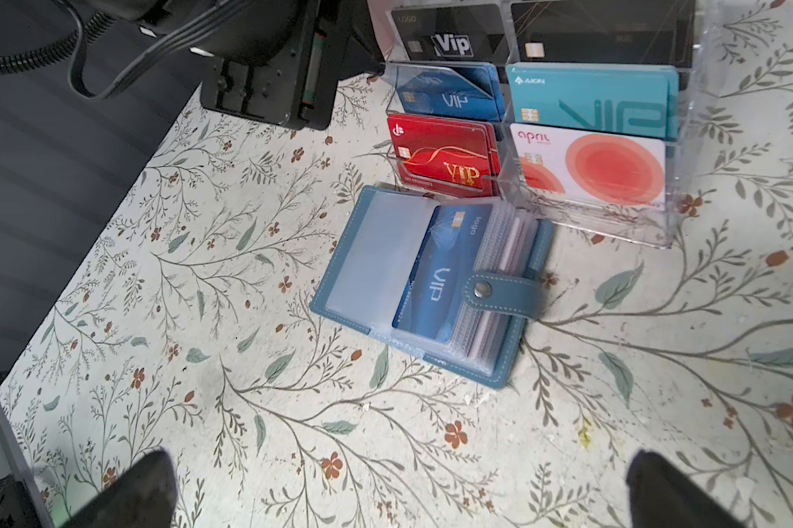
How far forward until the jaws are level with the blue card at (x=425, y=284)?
18.5 centimeters

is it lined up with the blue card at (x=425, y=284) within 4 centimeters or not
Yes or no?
no

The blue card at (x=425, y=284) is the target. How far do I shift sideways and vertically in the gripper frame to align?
right: 1.7 centimeters, then down: 8.4 centimeters

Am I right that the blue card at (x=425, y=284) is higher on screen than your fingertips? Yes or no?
yes

